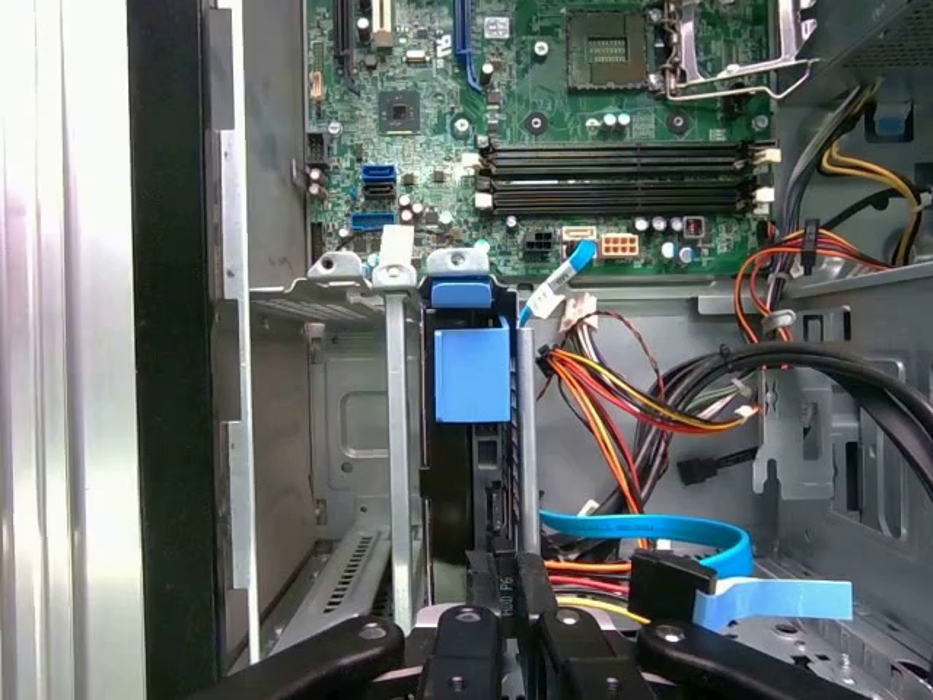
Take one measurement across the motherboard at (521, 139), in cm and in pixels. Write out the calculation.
True size ~ 23.8 cm
Endpoints: (308, 139), (767, 139)
Size in pixels = 767 - 308 = 459 px
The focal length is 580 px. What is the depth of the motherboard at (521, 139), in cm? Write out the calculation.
Distance from the camera = focal length * true size / size in pixels = 580 * 23.8 / 459 = 30.1 cm
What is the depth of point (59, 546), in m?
0.317
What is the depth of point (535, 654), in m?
0.111
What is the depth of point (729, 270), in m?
0.301
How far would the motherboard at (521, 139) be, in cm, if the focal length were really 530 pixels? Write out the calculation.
Distance from the camera = focal length * true size / size in pixels = 530 * 23.8 / 459 = 27.5 cm
